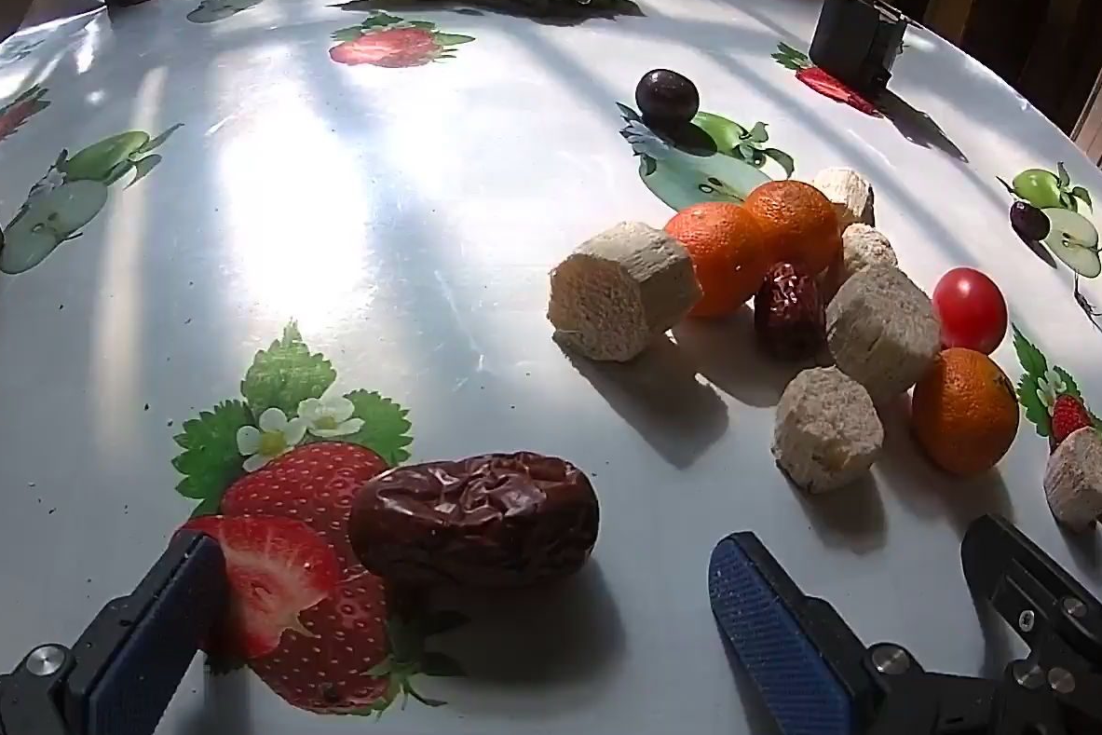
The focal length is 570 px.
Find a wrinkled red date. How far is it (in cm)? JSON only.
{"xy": [483, 520], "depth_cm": 8.9}
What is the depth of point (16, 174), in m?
0.208
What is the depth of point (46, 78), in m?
0.291
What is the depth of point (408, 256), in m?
0.161
